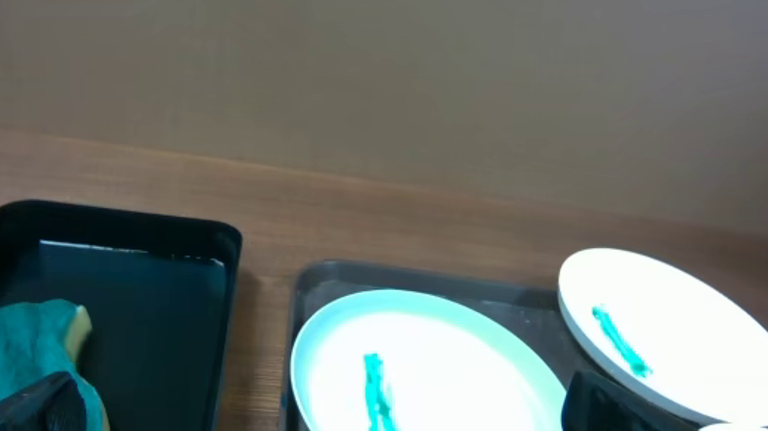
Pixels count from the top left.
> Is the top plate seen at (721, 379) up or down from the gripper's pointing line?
down
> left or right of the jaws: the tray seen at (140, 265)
left
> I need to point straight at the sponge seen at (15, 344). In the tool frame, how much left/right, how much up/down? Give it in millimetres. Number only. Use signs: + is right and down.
(-169, 101)
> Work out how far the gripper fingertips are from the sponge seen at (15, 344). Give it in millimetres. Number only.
239
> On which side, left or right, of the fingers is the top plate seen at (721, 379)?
right
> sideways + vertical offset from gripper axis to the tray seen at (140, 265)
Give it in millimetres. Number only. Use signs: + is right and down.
(-149, 127)
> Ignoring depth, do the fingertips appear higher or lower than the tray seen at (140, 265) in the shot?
lower
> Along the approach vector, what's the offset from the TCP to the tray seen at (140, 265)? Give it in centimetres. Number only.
26.5
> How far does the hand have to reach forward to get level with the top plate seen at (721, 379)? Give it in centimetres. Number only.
22.1
